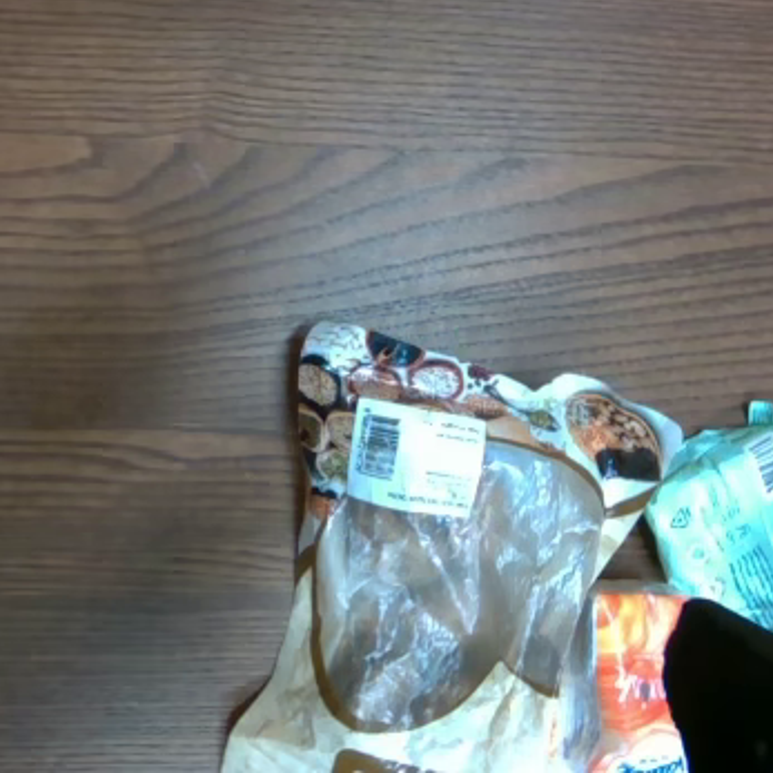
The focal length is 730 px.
Imagine someone sliding the snack bag at (x=754, y=546) over to the white barcode label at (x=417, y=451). Right or left, in the image?

left

Fingers open to 30 mm. Is the white barcode label too wide for them? Yes or no?

Yes.

